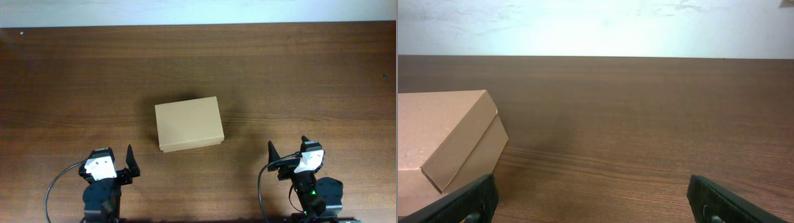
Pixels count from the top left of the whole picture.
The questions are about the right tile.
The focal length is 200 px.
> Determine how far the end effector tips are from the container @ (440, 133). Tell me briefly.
0.208 m.
